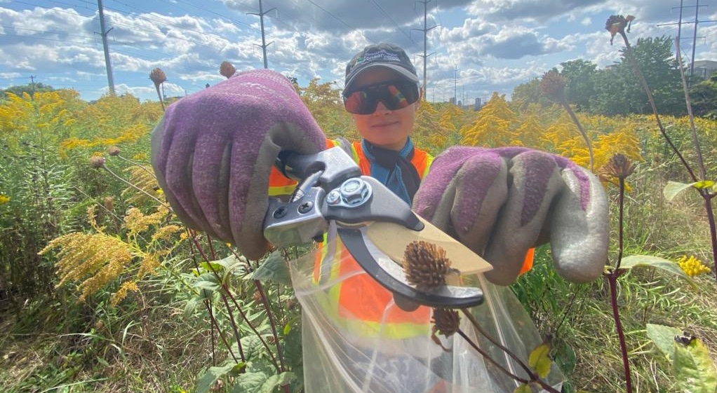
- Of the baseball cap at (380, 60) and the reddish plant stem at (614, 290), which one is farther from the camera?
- the baseball cap
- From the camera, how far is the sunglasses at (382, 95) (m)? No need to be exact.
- 0.89m
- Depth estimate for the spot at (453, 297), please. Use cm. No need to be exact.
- 34cm
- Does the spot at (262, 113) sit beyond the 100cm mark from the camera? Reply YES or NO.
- NO
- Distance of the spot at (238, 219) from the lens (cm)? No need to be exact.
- 48cm
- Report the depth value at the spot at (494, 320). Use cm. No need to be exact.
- 54cm
